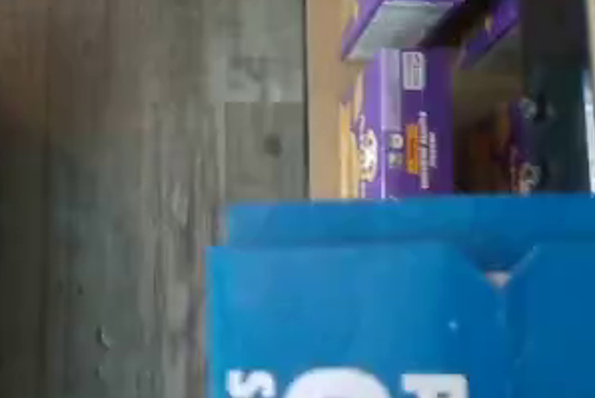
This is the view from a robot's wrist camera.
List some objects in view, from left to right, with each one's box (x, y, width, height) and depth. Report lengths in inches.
purple snack box: [341, 50, 112, 150], 30.5 in
purple snack box: [457, 102, 84, 92], 34.4 in

